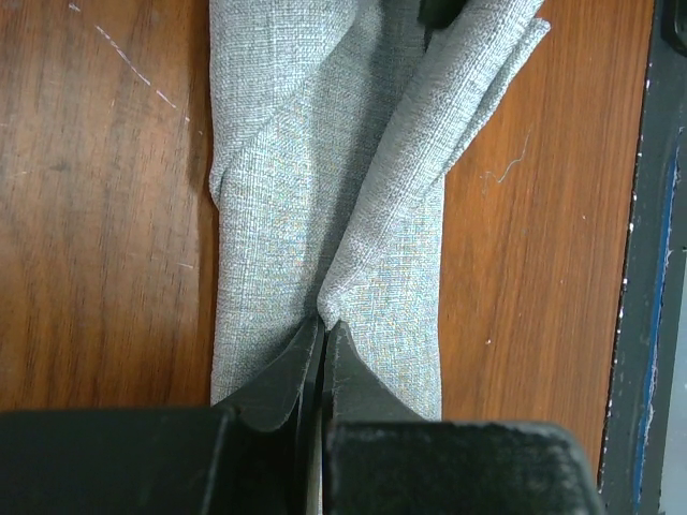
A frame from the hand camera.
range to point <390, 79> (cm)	15.4
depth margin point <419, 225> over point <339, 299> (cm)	2.6
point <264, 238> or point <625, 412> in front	point <264, 238>
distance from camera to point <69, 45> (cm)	10.9
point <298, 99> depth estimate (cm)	13.4
